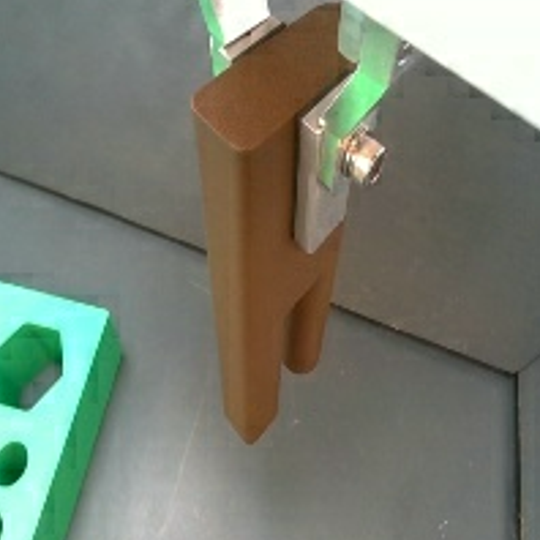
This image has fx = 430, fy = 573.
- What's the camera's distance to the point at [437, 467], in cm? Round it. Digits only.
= 33
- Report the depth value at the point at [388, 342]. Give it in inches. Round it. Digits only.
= 15
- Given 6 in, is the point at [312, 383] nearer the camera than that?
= No.
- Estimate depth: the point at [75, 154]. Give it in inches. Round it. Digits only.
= 16
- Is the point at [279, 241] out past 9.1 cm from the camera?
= Yes.
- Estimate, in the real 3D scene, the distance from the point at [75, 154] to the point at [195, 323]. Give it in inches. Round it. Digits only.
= 7
